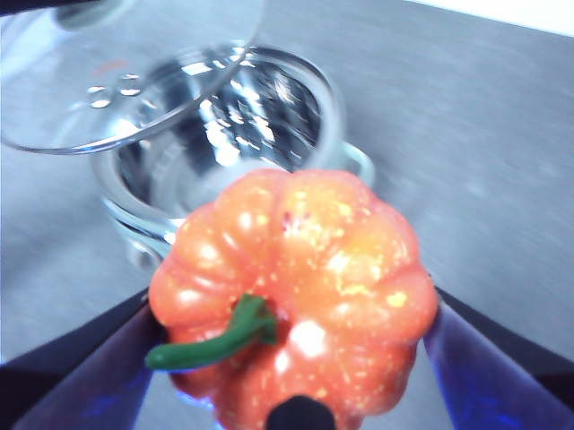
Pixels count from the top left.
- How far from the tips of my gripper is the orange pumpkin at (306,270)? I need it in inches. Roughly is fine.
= 2
